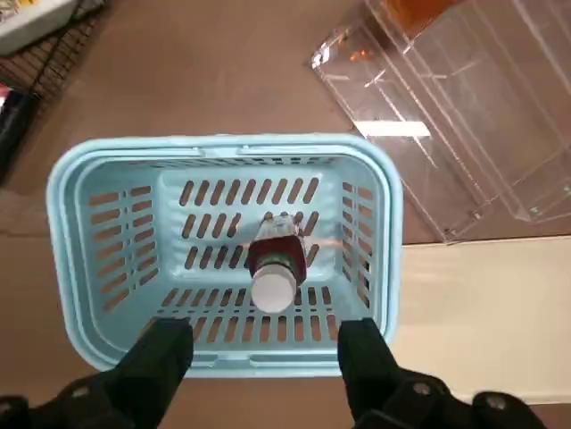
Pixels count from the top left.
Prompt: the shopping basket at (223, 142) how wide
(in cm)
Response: 32.2 centimetres

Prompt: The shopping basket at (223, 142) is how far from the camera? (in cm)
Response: 30.1 centimetres

